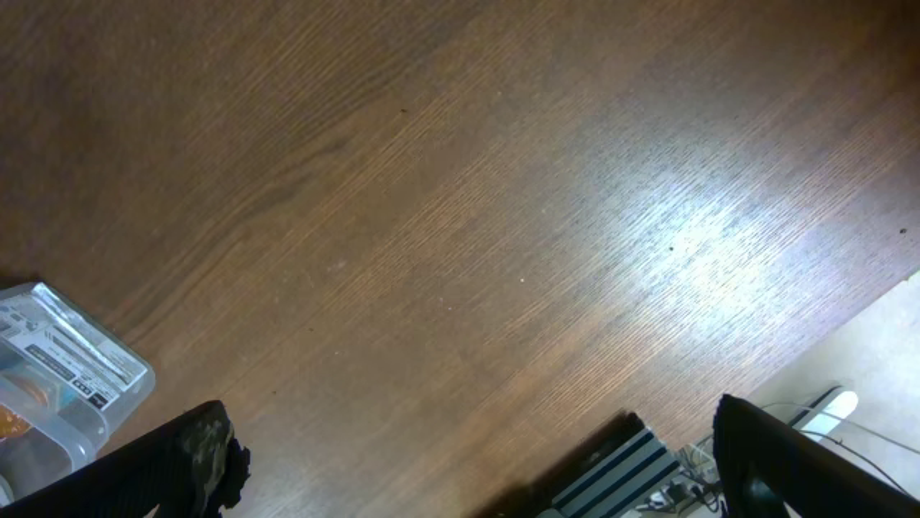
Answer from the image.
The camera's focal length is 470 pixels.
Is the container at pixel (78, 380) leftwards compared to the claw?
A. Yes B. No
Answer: A. Yes
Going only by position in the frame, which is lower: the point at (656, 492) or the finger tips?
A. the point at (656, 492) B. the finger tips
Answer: A. the point at (656, 492)
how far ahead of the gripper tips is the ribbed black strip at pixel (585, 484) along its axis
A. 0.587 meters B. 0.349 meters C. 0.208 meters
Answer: C. 0.208 meters
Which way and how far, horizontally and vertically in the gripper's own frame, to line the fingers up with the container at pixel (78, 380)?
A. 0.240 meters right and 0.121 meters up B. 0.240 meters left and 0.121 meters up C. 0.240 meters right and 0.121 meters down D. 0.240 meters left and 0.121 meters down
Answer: D. 0.240 meters left and 0.121 meters down
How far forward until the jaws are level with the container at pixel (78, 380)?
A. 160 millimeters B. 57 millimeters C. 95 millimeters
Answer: A. 160 millimeters
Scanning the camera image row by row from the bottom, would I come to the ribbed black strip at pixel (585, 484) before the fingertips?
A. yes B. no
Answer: A. yes
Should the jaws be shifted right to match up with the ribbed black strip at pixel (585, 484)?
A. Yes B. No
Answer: A. Yes
